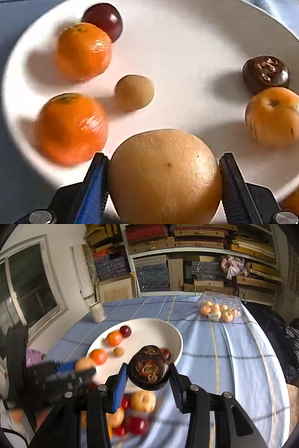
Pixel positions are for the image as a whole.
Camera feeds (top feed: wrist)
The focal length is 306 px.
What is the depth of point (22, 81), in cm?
21.5
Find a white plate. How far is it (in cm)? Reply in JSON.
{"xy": [187, 39], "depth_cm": 30.1}
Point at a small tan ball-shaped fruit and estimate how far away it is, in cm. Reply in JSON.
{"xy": [133, 93], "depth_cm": 21.8}
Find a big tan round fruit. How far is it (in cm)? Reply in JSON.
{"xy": [165, 184], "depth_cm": 10.1}
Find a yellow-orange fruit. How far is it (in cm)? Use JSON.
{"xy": [276, 116], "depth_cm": 19.3}
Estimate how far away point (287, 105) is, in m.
0.193
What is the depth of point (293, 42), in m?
0.271
